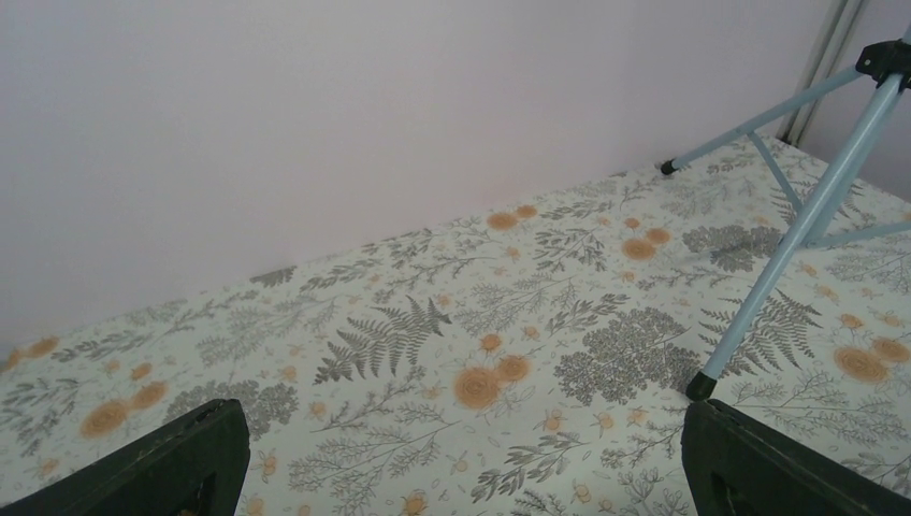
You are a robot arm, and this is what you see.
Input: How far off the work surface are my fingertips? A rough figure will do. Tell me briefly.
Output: The drop is 301 millimeters.
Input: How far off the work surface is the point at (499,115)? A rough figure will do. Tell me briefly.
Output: Its height is 137 millimeters.
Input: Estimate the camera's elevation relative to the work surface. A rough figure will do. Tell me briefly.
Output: It's 389 millimeters up.
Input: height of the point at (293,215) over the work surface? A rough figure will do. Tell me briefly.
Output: It's 73 millimeters up.
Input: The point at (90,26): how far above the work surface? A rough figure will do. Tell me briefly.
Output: Its height is 302 millimeters.
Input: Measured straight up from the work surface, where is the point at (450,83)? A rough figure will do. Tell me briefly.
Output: It's 190 millimeters up.
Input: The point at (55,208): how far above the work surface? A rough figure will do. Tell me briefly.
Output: It's 151 millimeters up.
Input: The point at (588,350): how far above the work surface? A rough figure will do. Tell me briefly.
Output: It's 0 millimeters up.
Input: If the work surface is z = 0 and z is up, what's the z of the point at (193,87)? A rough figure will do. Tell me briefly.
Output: It's 239 millimeters up.
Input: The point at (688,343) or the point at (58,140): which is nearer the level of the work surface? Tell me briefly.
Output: The point at (688,343) is lower.
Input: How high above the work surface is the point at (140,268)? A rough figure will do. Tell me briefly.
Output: It's 56 millimeters up.
